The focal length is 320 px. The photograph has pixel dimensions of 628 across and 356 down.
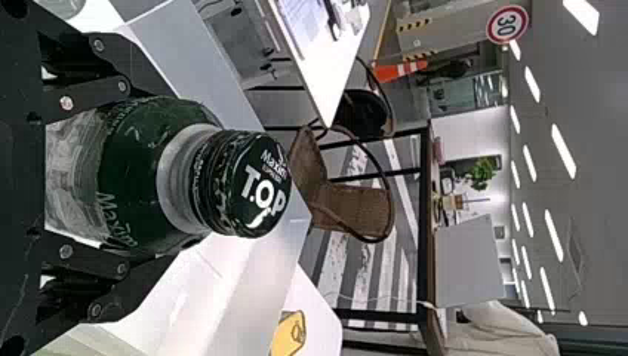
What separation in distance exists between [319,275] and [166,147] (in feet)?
7.974

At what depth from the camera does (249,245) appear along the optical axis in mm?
467

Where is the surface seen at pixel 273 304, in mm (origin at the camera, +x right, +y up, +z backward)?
(-50, -156, -391)

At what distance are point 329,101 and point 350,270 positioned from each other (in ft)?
7.004

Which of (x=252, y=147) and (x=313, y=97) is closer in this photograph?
(x=252, y=147)

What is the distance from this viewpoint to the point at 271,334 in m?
0.365

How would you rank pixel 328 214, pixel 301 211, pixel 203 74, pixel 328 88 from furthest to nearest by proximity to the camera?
pixel 328 214
pixel 328 88
pixel 301 211
pixel 203 74

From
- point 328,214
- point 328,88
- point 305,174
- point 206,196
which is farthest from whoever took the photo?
point 305,174

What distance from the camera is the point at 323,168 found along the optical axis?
1680 mm

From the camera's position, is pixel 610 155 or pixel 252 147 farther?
pixel 610 155

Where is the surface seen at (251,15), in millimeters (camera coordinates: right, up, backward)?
(-399, 1017, -2009)

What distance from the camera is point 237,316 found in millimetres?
394

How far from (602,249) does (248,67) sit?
5203mm

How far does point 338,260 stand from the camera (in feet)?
9.074

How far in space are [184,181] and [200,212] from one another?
0.039 ft

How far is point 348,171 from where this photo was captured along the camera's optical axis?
10.812 feet

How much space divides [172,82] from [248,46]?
174.5cm

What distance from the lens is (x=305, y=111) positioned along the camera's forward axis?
100.53 inches

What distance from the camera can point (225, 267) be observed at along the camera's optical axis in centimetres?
42.1

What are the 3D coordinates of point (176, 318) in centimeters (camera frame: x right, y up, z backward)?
(-15.0, -15.5, -34.8)

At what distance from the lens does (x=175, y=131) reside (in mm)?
118

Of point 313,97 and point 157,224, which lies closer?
point 157,224

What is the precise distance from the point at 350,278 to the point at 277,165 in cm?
298.0
